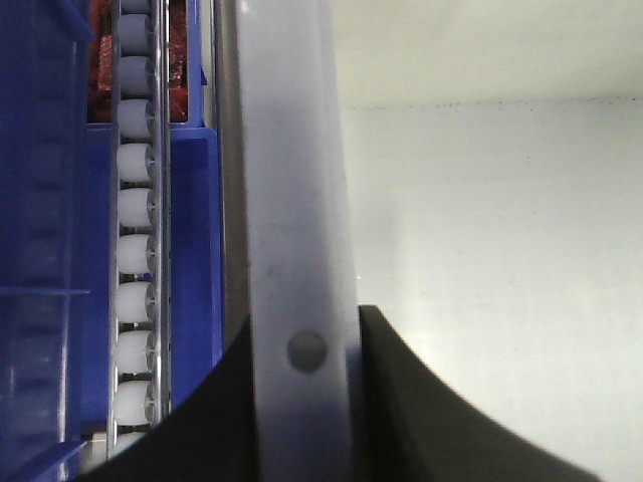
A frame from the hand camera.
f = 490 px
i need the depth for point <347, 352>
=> approximately 0.089 m
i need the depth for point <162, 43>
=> approximately 0.427 m
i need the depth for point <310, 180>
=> approximately 0.091 m
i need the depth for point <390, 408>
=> approximately 0.077 m
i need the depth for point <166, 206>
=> approximately 0.407 m
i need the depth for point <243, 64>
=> approximately 0.093 m
